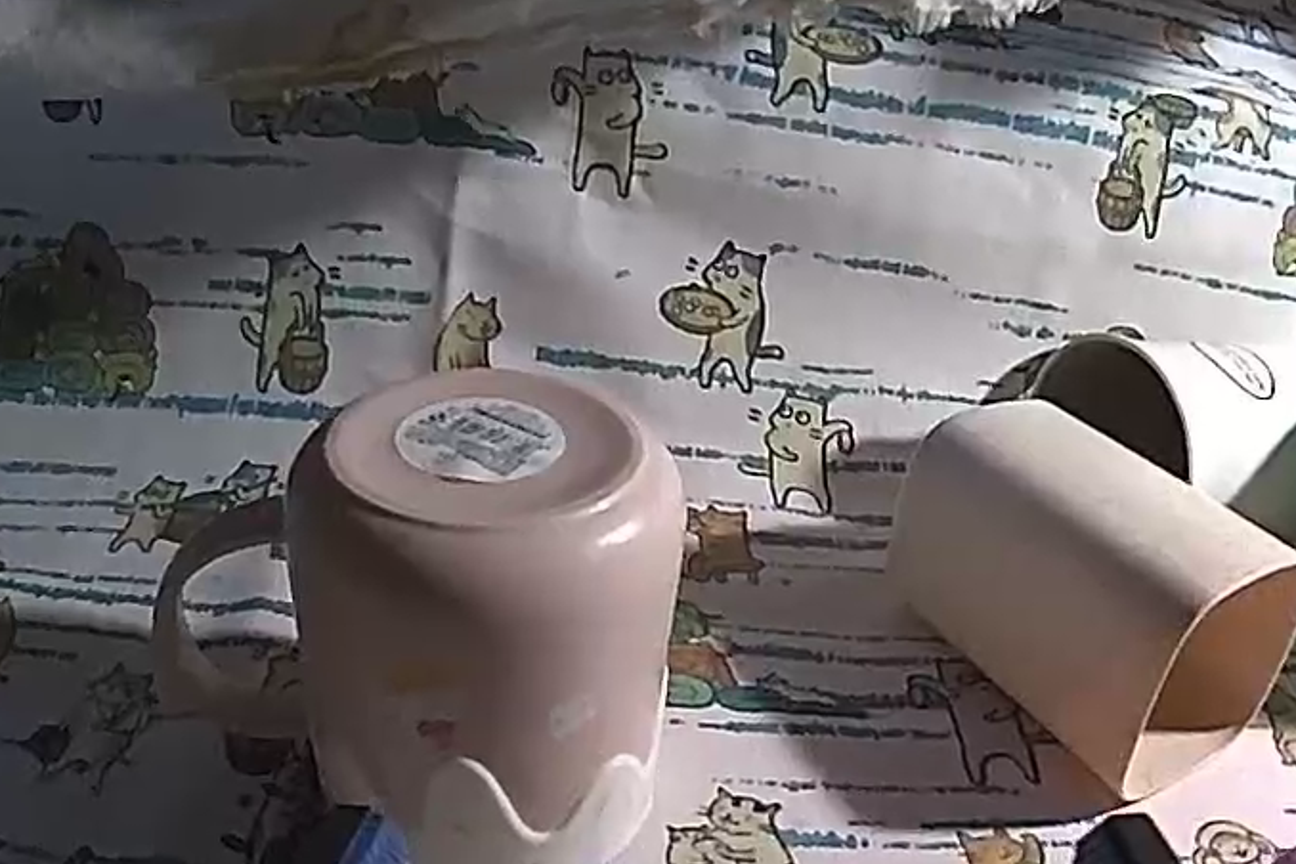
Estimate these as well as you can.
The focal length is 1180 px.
For a 12 centimetres opening, is the beige square cup seen at [1080, 576] narrow enough? -> yes
Give the depth of the beige square cup seen at [1080, 576] relative to the camera. Use cm. Round it. Write numbers in words. -> twenty-eight centimetres
